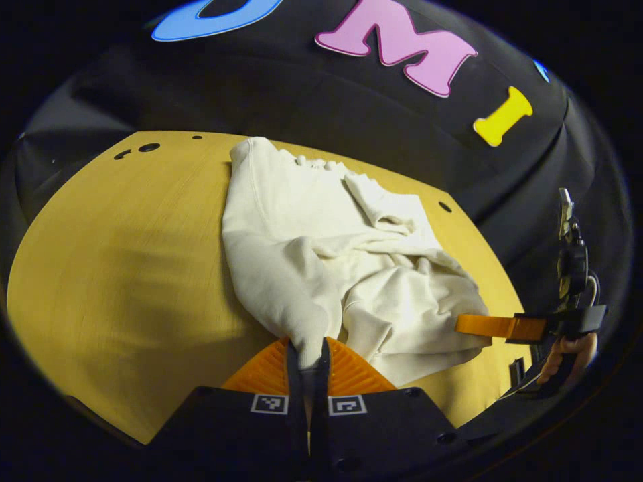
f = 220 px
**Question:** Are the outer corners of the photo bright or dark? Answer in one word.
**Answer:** Dark

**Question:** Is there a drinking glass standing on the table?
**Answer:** No, there is no drinking glass on the table.

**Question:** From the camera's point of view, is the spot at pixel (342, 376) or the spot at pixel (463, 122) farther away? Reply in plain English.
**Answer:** The spot at pixel (463, 122) is the more distant one.

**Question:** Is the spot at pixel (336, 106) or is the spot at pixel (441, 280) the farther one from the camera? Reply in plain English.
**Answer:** Looks like the spot at pixel (336, 106).

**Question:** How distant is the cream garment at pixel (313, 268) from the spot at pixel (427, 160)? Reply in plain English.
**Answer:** 0.582 m or so.

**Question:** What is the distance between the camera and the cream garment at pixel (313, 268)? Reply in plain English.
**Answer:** Maybe 0.187 m.

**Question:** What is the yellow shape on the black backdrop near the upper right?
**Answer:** It is a capital letter I.

